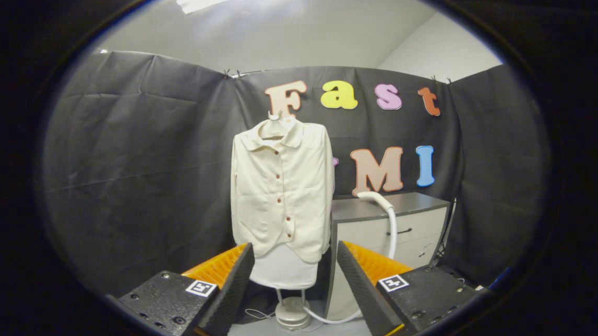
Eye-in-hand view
which is deeper the grey-topped cabinet at column 407, row 227 or the spot at pixel column 223, row 222
=> spot at pixel column 223, row 222
How far is the cream button-up shirt at column 281, row 190 from me, looking through this camera (centimeters)? Digits only.
=> 65
Now determine: the spot at pixel column 374, row 66 or the white ironing form at column 283, row 269, which is farther from the camera?
=> spot at pixel column 374, row 66
camera to the spot at pixel column 438, row 139 distance pls
Measure in centimeters. Digits only.
=> 93
how far away is the spot at pixel column 264, row 296 from the camera in this shot
Measure in centimeters. Digits only.
=> 74
